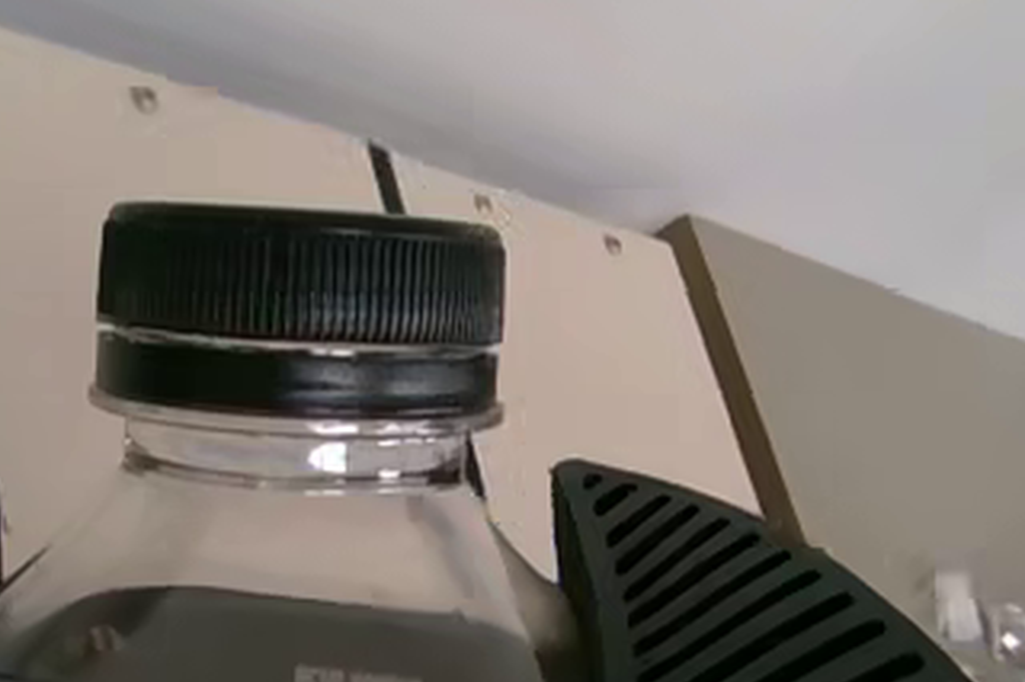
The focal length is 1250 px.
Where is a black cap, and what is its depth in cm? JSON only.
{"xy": [405, 292], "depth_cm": 10.1}
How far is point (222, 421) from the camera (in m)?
0.101
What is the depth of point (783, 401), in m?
0.833
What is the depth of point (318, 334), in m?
0.100
